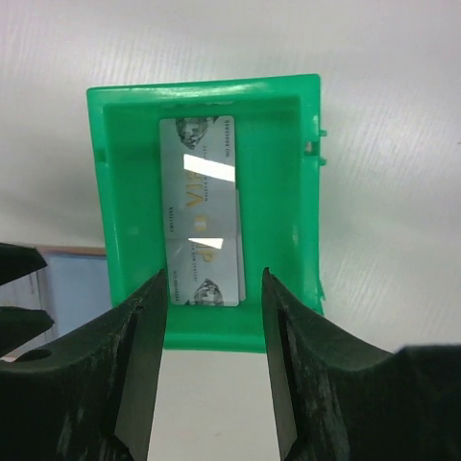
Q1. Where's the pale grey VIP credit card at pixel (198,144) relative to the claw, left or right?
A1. left

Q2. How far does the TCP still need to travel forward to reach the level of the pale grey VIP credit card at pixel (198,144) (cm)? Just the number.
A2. 14.1

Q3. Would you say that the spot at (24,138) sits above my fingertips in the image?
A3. yes

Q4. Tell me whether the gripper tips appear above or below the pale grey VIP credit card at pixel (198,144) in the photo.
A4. below

